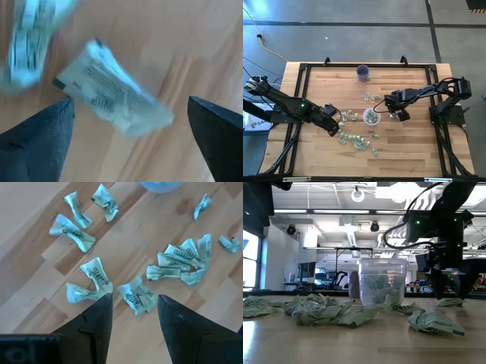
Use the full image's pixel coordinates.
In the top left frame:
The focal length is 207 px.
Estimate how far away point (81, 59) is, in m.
0.099
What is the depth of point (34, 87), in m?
0.102
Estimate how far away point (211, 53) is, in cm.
10.9
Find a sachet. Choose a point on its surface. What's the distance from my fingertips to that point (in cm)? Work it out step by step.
Where the fingertips would meet: at (133, 103), depth ~ 10.9 cm
Sachet: at (114, 96), depth ~ 10.6 cm
Ahead = object depth - fingertip depth = 10.6 - 10.9 = -0.3 cm
Right of the fingertips ~ -1.0 cm
Down from the fingertips ~ -0.4 cm
Total distance = sqrt(ahead**2 + right**2 + down**2) = sqrt((-0.3)**2 + (-1.0)**2 + (-0.4)**2) = 1.1 cm
